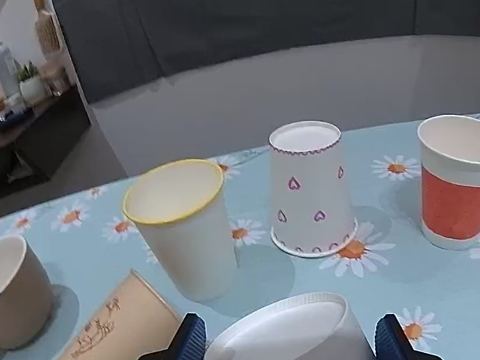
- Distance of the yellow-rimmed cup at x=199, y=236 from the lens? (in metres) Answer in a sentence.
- The range from the camera to the yellow-rimmed cup at x=199, y=236 is 0.231 metres.
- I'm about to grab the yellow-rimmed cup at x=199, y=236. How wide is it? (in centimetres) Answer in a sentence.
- Edge to edge, the yellow-rimmed cup at x=199, y=236 spans 5.9 centimetres.
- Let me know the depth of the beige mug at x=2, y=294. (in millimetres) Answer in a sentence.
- From the lens, the beige mug at x=2, y=294 is about 214 millimetres away.
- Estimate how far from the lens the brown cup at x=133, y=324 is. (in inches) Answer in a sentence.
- The brown cup at x=133, y=324 sits 7.6 inches from the camera.
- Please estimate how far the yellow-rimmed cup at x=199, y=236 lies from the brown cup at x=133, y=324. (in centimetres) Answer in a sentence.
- From the yellow-rimmed cup at x=199, y=236 to the brown cup at x=133, y=324 it is 7.1 centimetres.
